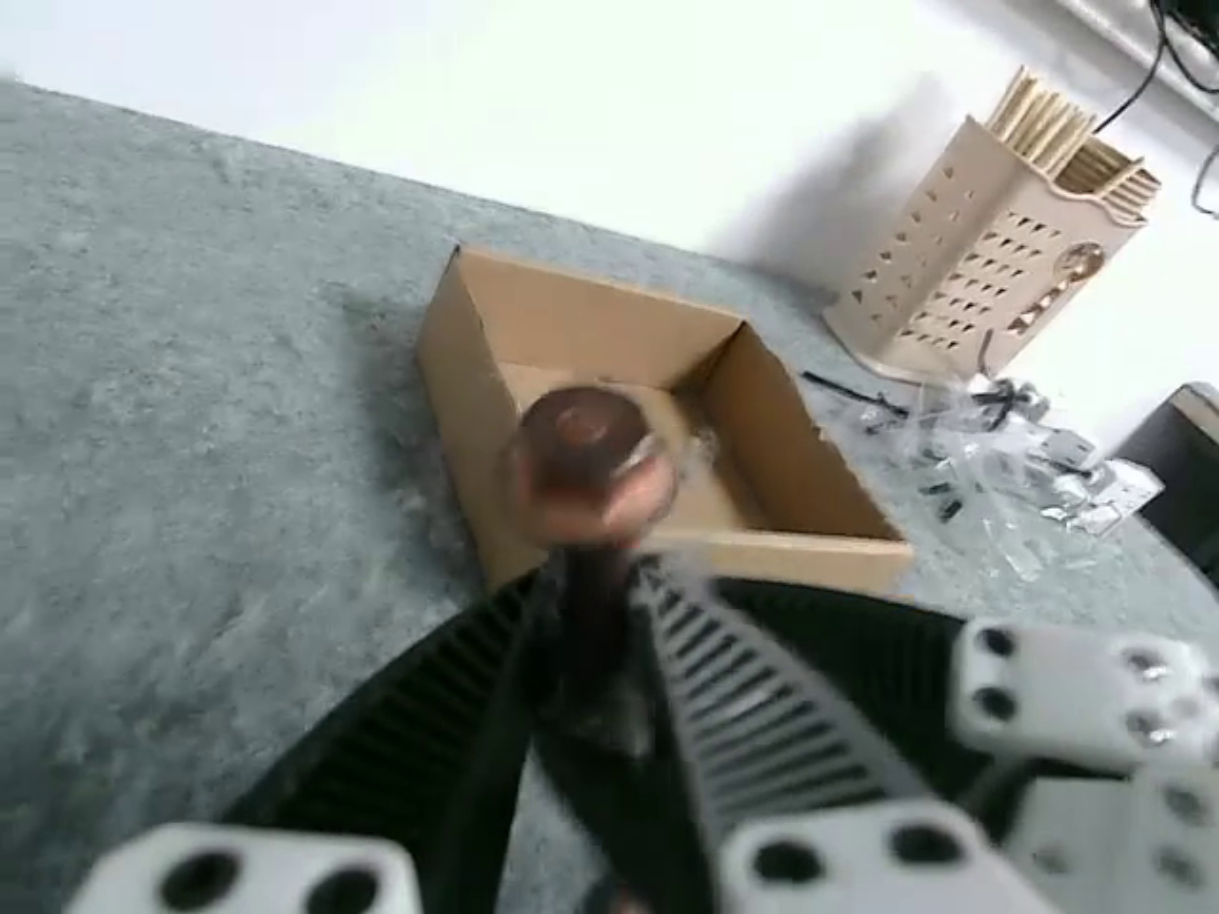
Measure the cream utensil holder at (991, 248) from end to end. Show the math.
True size ≈ 15.2 cm
Edges: (903, 379), (1050, 177)
Size in pixels = √((1050 - 903)² + (379 - 177)²) = 250 px
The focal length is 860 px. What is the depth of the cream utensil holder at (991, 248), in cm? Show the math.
Depth = focal length × true size / size in pixels = 860 × 15.2 / 250 = 52.3 cm
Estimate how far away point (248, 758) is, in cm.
20.5
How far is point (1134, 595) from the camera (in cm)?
50.3
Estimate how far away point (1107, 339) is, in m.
0.900
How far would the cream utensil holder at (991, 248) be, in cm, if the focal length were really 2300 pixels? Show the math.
Depth = focal length × true size / size in pixels = 2300 × 15.2 / 250 = 139.8 cm
